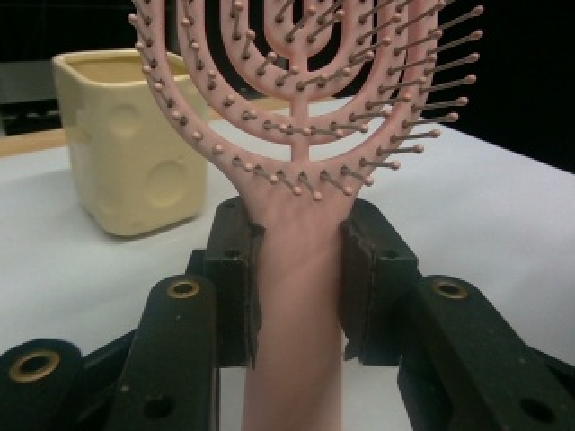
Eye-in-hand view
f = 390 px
Input: Range to the pink hairbrush at (299, 135)?
Output: Approximately 3.3 inches
